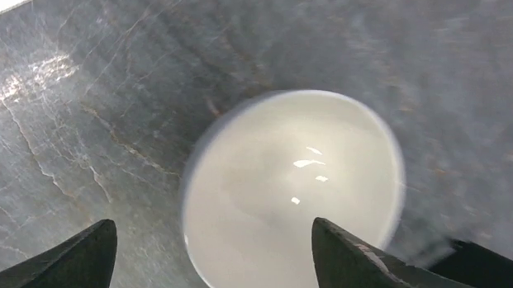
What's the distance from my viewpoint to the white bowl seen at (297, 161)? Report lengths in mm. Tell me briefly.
About 216 mm from the camera.
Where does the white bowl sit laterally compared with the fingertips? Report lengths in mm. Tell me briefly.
Estimate: 51 mm right.
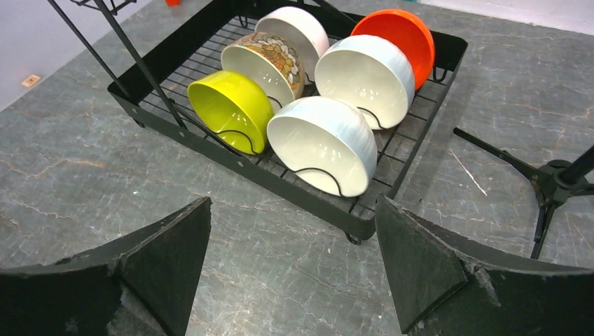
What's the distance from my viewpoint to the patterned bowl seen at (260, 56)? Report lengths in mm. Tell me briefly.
About 333 mm from the camera.
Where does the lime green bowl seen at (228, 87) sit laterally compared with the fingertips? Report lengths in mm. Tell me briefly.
Estimate: 70 mm left.
